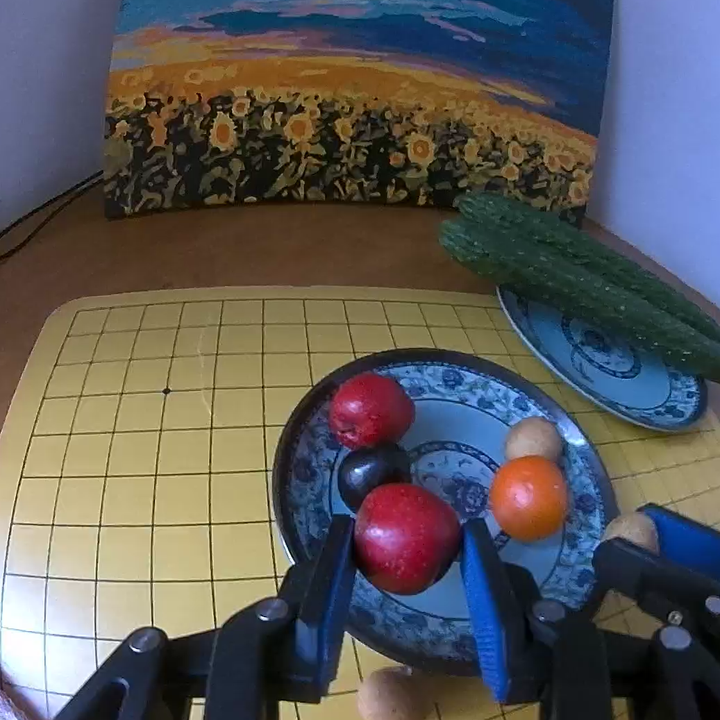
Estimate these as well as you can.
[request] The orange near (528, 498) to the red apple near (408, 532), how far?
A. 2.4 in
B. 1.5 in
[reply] A
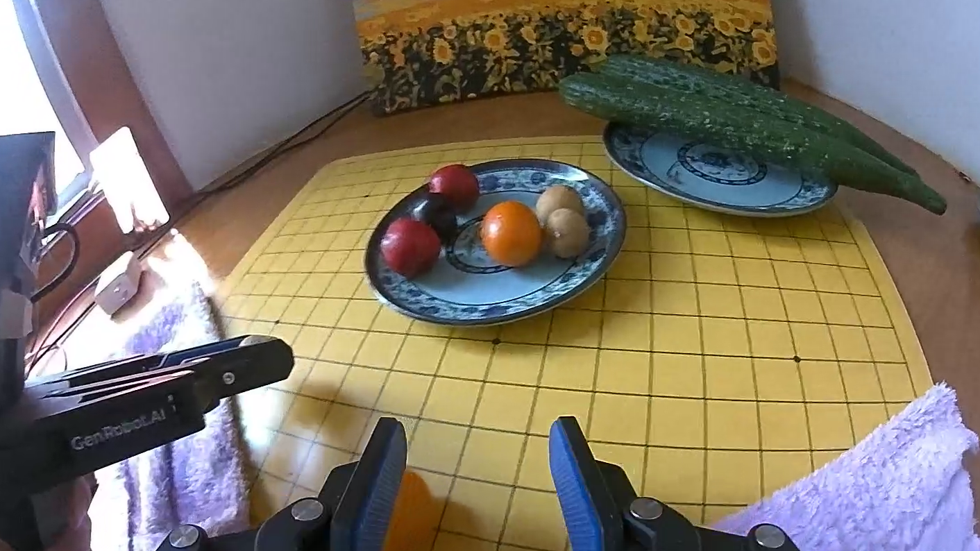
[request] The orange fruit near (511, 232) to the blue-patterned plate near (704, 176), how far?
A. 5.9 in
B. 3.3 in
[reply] A
